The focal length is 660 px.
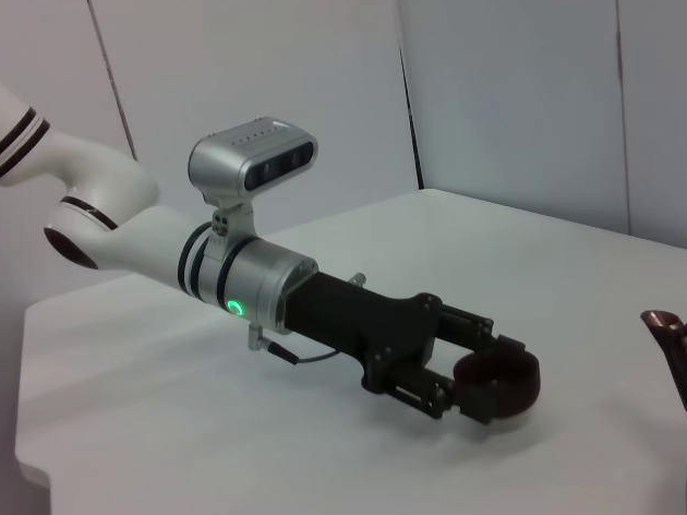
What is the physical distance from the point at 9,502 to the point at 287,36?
0.712 m

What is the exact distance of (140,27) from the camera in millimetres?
810

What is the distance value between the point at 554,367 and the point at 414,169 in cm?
58.9

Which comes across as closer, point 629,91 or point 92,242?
point 92,242

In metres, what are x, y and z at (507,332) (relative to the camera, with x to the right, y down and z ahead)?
(0.134, 0.061, 0.539)

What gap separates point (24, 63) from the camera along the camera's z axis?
771 mm

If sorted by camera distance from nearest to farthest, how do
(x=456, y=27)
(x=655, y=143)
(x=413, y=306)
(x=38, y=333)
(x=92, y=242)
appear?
(x=413, y=306) < (x=92, y=242) < (x=655, y=143) < (x=38, y=333) < (x=456, y=27)

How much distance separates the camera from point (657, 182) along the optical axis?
0.654 metres

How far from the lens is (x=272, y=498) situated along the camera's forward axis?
1.293 feet

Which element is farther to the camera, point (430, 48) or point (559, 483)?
point (430, 48)

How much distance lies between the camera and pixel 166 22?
2.691 feet

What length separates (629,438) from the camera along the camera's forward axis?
0.389 m

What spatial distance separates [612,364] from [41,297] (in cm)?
67.9

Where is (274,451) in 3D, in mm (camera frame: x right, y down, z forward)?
(-46, 128, 439)

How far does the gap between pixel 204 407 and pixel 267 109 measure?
50.1 centimetres

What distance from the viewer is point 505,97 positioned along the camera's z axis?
2.641 ft

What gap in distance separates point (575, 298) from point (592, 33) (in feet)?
0.904

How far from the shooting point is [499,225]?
802mm

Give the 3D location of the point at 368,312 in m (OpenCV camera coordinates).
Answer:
(0.016, 0.035, 0.423)

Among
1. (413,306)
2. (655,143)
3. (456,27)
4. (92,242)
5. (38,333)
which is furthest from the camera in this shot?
(456,27)

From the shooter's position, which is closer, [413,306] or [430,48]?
[413,306]

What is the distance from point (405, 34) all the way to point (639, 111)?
0.402 m

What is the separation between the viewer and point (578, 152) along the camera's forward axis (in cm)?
73.2
